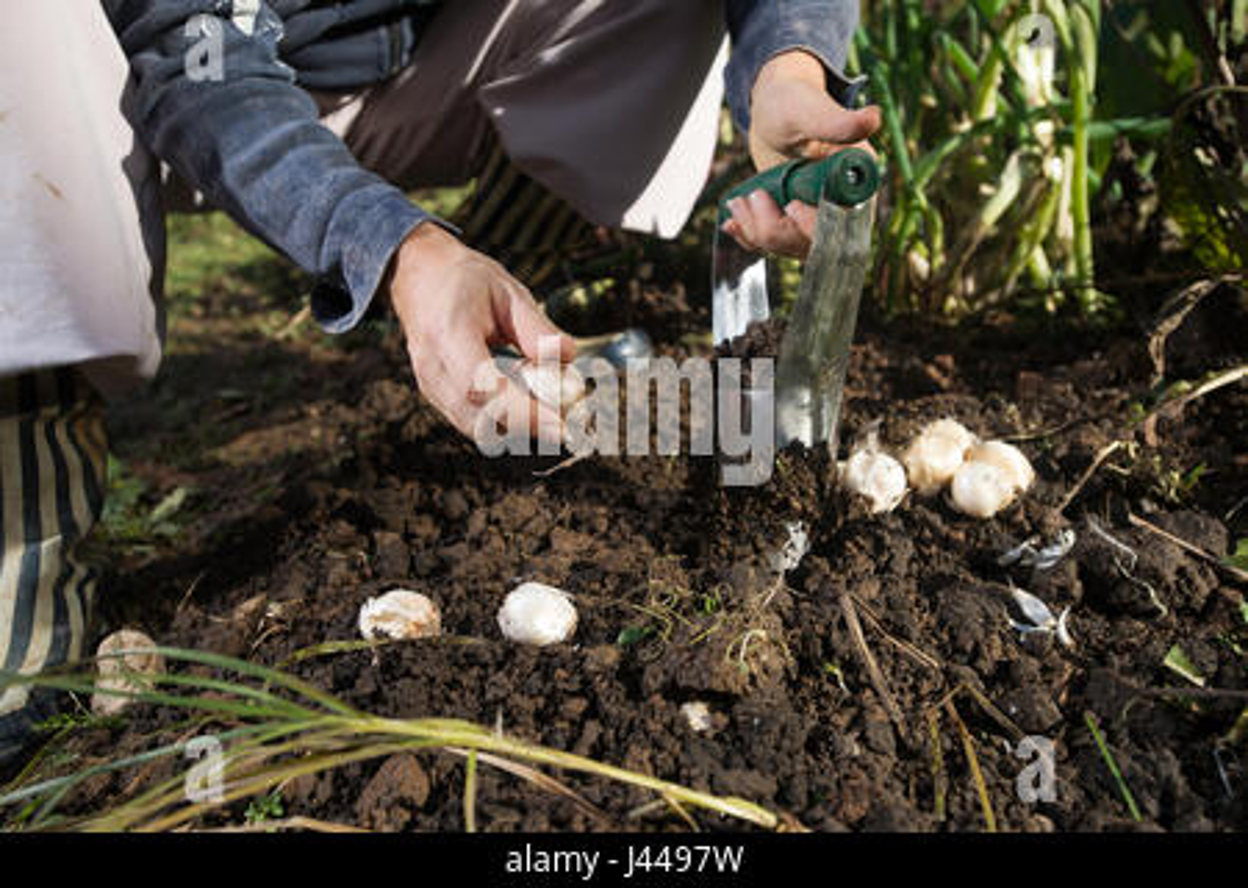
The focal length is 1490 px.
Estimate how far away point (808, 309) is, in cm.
88.5
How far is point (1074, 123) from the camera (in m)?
1.171
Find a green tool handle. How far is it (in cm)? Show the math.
Position in the image: (813, 181)
Endpoints: (722, 198), (877, 170)
Apparent span = √((877 - 722)² + (198 - 170)²) = 158 px
Physical span ≈ 8.7 cm
Distance from the camera = focal length · physical span / apparent span = 1490 · 8.7 / 158 = 82.0 cm
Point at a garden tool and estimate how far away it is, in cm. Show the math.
Position in the image: (816, 289)
Endpoints: (786, 445), (816, 162)
Apparent span = √((816 - 786)² + (445 - 162)²) = 285 px
Physical span ≈ 17.0 cm
Distance from the camera = focal length · physical span / apparent span = 1490 · 17.0 / 285 = 88.9 cm
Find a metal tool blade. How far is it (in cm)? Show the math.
Position in the image: (822, 328)
Endpoints: (800, 439), (850, 206)
Apparent span = √((850 - 800)² + (439 - 206)²) = 238 px
Physical span ≈ 14.3 cm
Distance from the camera = focal length · physical span / apparent span = 1490 · 14.3 / 238 = 89.5 cm
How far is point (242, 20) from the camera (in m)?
0.981
